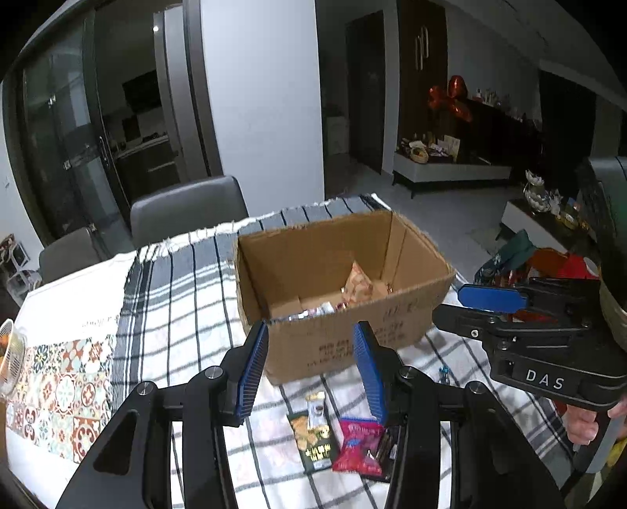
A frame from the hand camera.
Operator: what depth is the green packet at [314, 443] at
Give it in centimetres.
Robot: around 23.1 centimetres
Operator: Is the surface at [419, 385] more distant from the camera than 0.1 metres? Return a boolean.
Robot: false
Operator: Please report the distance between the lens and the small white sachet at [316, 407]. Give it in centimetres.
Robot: around 26.3 centimetres
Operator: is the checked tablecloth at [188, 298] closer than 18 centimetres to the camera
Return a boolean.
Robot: false
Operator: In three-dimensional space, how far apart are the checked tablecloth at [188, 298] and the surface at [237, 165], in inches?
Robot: around 40.5 inches
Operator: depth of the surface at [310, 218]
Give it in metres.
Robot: around 0.615 metres
